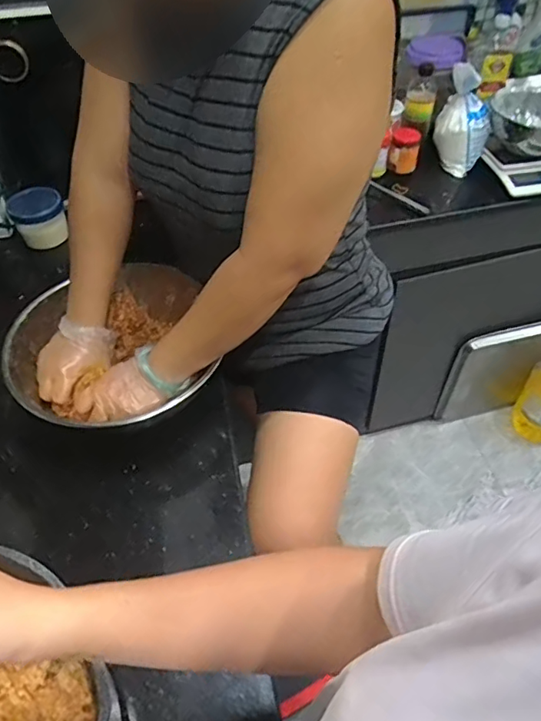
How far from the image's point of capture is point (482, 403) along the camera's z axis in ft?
5.539

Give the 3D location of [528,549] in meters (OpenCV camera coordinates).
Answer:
(0.112, 0.083, 0.234)

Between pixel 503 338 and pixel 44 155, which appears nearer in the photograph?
pixel 44 155

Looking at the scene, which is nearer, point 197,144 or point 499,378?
point 197,144

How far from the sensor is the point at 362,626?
35.3 cm

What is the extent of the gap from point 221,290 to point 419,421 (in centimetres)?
123.9

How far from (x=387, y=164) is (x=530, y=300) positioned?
51.5cm

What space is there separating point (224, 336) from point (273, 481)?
0.699ft

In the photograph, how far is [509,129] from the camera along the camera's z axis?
3.719ft

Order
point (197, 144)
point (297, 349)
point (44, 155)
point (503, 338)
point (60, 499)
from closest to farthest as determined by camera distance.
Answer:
1. point (197, 144)
2. point (60, 499)
3. point (297, 349)
4. point (44, 155)
5. point (503, 338)

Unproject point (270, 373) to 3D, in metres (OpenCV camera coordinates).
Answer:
(0.001, 0.022, 0.862)

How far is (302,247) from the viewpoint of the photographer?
596 millimetres

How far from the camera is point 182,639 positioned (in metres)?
0.352

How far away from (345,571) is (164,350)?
395 millimetres

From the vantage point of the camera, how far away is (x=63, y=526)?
0.684m

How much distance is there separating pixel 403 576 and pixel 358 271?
1.724 ft

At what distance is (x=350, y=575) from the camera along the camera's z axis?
1.217ft

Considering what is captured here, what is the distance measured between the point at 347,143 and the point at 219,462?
1.429 ft

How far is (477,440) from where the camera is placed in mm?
1644

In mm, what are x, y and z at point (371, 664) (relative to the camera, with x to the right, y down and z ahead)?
(54, 161, 284)

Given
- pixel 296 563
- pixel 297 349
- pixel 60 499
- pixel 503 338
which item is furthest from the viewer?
pixel 503 338

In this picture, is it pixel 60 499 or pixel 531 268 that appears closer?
pixel 60 499

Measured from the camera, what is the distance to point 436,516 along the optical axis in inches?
59.58
